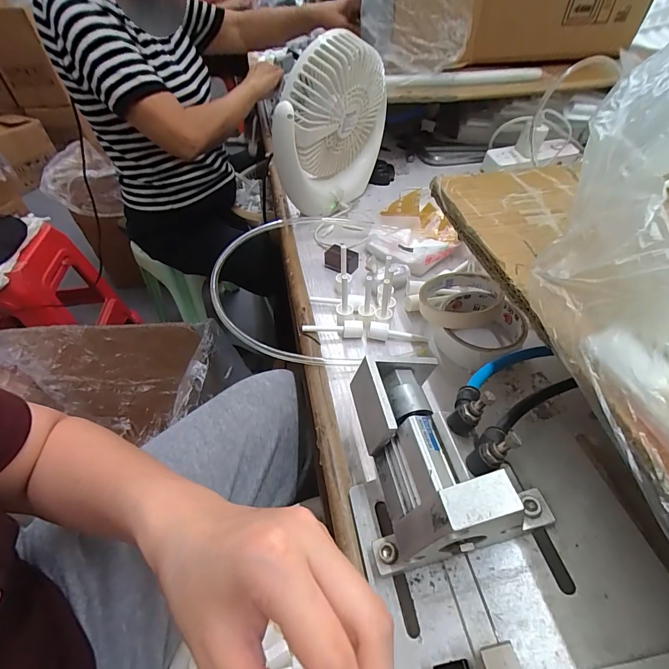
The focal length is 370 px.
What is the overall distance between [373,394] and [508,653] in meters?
0.146

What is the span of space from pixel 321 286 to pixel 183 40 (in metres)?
0.693

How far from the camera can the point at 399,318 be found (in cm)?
43.5

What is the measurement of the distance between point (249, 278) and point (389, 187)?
415 mm

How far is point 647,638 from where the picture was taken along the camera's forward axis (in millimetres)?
185

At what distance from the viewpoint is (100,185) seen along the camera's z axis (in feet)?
4.077

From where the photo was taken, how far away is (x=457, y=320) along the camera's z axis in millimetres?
368

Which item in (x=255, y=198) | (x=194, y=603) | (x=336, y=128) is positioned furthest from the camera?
(x=255, y=198)

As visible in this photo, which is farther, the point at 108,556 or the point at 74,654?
the point at 108,556

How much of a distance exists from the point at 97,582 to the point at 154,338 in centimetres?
54.2

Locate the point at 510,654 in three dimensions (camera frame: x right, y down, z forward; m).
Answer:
(0.083, 0.150, 0.175)

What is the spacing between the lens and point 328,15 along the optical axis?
74.9cm

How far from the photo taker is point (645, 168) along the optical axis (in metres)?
0.175

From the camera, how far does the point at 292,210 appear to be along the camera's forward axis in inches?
23.32

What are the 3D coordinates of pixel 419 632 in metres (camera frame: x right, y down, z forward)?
(0.050, 0.174, 0.219)

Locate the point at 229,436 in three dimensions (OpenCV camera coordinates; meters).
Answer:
(-0.112, 0.109, 0.397)

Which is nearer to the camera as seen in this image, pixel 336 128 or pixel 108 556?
pixel 108 556

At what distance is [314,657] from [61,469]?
23.1cm

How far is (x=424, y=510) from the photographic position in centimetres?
20.3

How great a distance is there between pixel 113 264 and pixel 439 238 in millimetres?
1434

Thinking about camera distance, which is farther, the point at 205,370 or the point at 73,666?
the point at 205,370

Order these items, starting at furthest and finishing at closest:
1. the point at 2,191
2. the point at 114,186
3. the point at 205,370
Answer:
the point at 2,191
the point at 114,186
the point at 205,370

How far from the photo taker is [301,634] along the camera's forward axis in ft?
0.439
